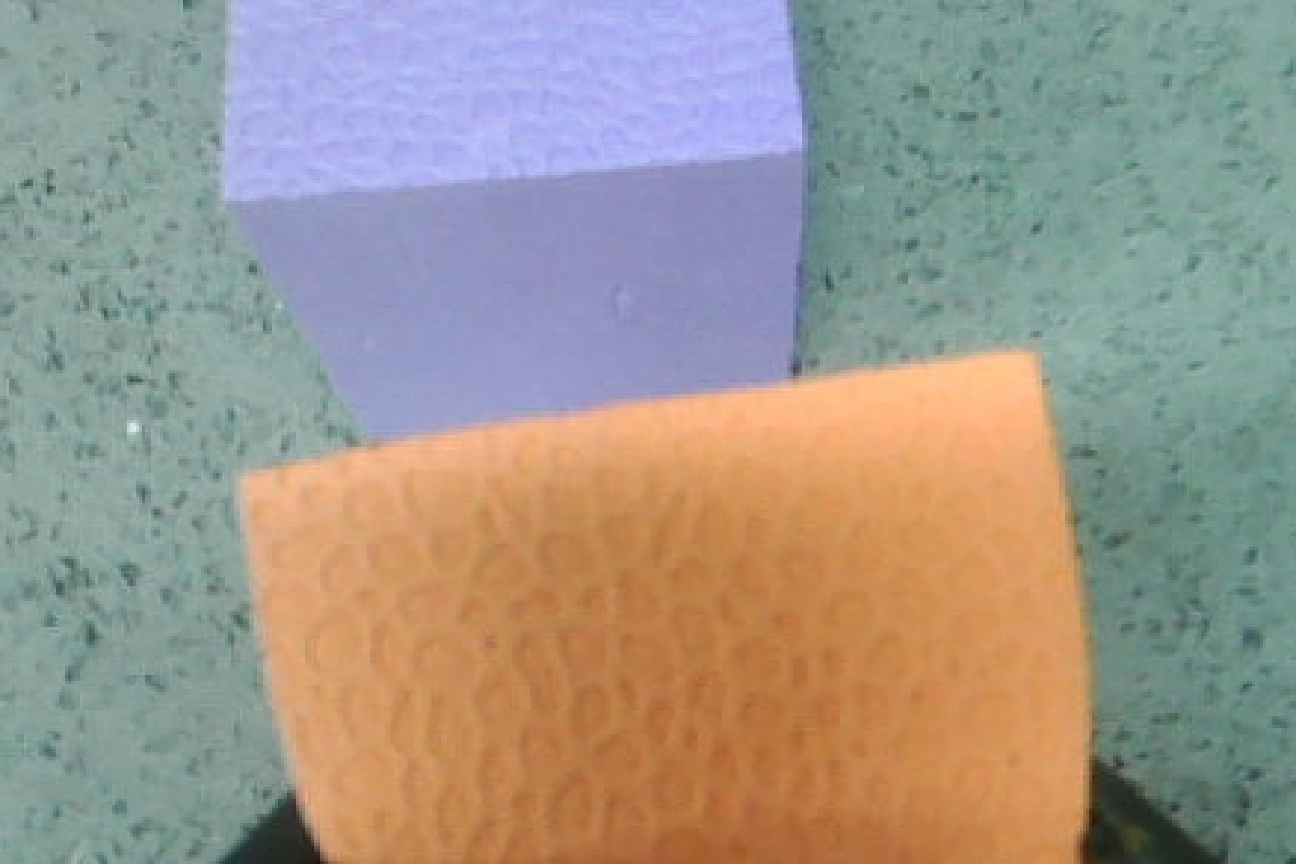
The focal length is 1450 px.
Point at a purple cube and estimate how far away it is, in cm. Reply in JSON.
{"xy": [516, 116], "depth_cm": 15.0}
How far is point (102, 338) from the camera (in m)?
0.21
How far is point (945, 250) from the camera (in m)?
0.21
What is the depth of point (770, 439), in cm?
9.9
